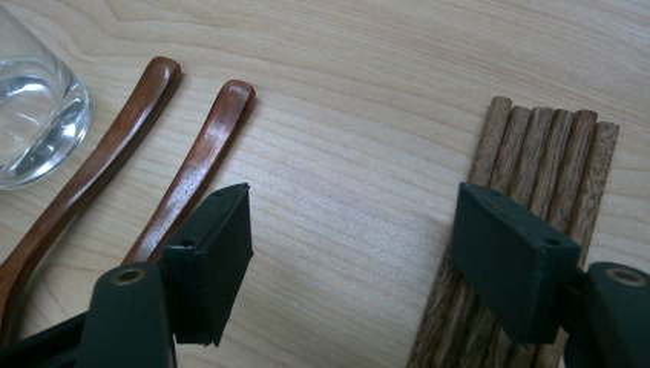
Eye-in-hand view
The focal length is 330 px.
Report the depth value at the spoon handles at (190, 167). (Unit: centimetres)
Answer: That's 13.2cm.
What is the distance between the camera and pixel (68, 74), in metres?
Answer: About 0.145m.
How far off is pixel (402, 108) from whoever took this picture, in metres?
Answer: Pixel (402, 108) sits about 0.137m away.
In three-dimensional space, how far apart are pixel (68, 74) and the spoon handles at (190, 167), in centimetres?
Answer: They're about 7.4cm apart.
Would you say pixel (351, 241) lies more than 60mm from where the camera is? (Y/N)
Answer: Y
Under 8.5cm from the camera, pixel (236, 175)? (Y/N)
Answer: N
